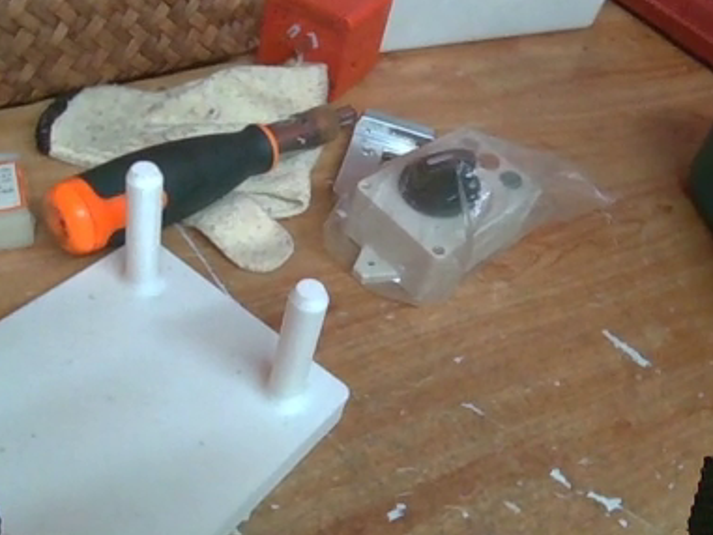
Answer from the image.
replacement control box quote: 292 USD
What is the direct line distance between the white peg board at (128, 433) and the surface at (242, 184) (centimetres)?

~15.5 centimetres

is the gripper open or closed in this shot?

Can't tell, the gripper's jaws aren't clearly visible in the photo.

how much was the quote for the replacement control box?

292 USD

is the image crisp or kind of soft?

a bit soft and grainy

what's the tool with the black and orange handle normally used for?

driving screws

